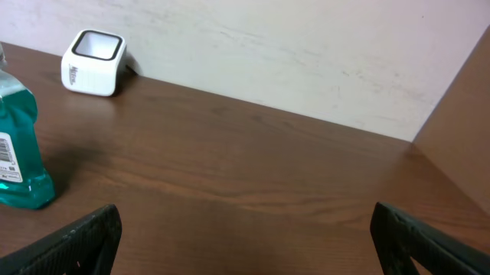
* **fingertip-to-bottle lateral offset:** left: 18.5 cm
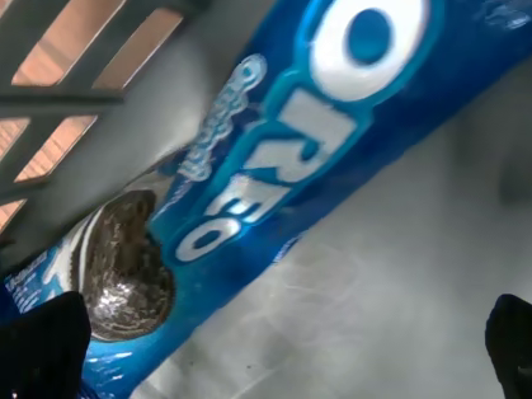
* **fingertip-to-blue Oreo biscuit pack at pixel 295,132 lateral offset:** right: 0.3 cm
